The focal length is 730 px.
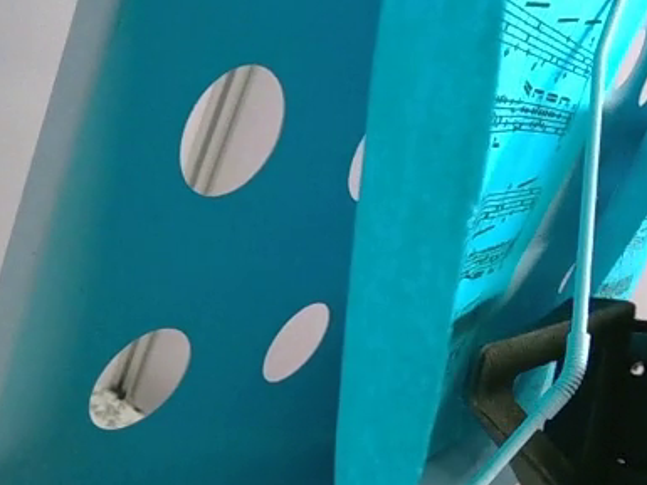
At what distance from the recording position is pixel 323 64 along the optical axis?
114 millimetres

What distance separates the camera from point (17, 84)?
0.581 meters

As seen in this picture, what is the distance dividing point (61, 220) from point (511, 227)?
0.147 m

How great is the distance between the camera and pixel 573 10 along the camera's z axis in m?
0.180

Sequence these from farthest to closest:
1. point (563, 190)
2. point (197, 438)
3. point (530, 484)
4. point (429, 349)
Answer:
point (563, 190), point (530, 484), point (197, 438), point (429, 349)

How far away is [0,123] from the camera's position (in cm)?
58.4

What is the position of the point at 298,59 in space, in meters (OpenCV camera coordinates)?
(-0.004, -0.027, 0.110)

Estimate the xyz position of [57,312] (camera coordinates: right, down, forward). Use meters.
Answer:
(-0.037, 0.010, 0.100)

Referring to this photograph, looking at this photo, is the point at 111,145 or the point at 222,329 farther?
the point at 222,329

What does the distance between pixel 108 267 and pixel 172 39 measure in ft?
0.108

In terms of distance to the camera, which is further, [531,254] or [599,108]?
[531,254]

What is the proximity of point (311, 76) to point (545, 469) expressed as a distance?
0.424ft

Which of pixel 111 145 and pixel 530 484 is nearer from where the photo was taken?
pixel 111 145

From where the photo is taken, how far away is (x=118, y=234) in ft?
0.336

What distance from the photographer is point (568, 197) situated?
241mm

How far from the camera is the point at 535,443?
18.5 centimetres

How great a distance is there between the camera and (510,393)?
0.599ft

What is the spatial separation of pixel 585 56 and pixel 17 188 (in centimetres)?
55.6

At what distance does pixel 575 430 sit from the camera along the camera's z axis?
0.680 feet

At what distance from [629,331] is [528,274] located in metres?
0.040

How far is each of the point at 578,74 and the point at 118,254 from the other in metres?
0.146

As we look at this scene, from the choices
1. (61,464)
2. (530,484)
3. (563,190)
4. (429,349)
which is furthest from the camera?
(563,190)

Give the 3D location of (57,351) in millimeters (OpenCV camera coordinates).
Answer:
(-38, 16, 103)
